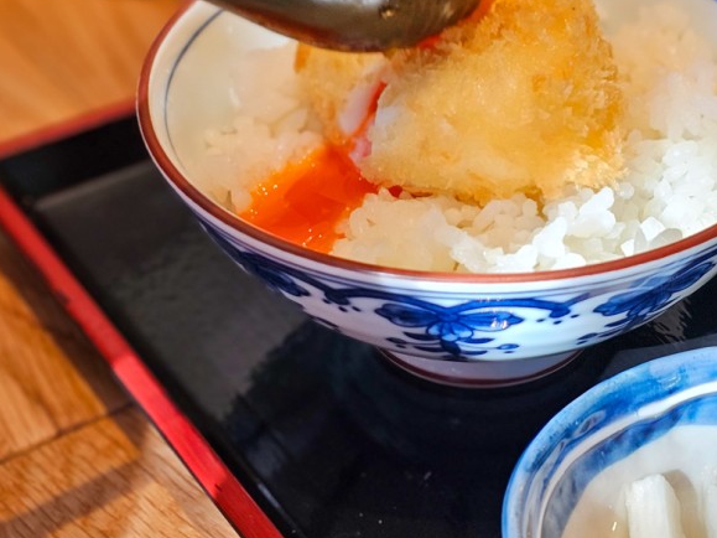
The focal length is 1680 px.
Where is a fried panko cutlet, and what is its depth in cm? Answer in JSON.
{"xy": [502, 102], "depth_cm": 27.8}
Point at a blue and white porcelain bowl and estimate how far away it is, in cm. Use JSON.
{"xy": [495, 303], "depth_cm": 25.7}
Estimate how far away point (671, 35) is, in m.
0.32
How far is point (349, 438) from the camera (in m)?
0.29
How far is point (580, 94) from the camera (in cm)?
28.3
